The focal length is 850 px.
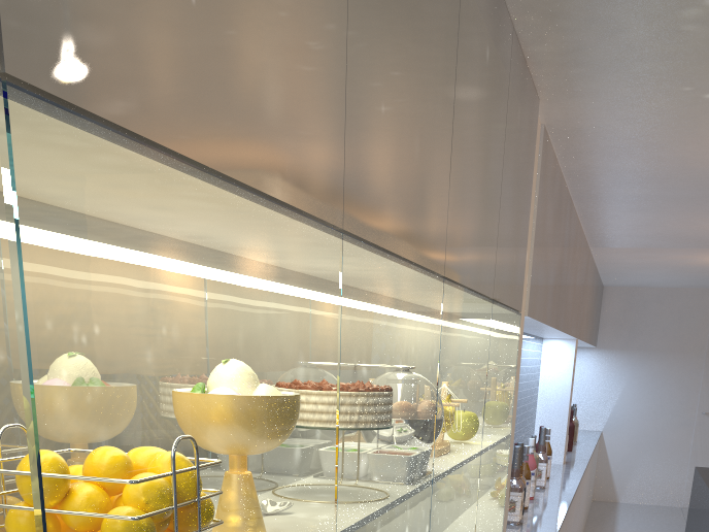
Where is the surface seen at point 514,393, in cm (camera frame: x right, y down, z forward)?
(32, 23, 173)

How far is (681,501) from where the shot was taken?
4.99 m

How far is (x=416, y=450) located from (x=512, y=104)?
0.64 meters

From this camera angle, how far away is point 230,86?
486 mm

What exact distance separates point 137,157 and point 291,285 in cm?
17

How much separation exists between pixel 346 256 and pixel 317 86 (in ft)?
0.36

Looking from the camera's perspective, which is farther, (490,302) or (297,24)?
(490,302)

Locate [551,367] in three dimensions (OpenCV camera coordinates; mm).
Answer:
(764, 361, 3428)

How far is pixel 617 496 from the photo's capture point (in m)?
5.10

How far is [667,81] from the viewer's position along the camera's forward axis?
1.54 m

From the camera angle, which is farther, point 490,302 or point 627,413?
point 627,413

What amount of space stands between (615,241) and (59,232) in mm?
3203

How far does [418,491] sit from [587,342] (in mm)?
3439

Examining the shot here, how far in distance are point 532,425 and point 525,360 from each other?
1.63ft

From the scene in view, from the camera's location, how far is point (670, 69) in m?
1.48

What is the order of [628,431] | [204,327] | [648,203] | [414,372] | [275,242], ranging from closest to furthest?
[204,327]
[275,242]
[414,372]
[648,203]
[628,431]

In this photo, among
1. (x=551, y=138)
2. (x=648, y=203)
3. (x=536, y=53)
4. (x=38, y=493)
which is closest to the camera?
(x=38, y=493)

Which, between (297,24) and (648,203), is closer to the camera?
(297,24)

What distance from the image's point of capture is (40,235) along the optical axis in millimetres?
330

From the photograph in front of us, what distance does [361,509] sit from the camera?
0.70m

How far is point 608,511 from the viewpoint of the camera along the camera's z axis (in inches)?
187

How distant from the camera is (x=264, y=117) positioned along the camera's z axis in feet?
1.72

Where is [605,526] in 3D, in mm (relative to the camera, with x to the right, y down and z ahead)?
(1312, 1249, 4293)
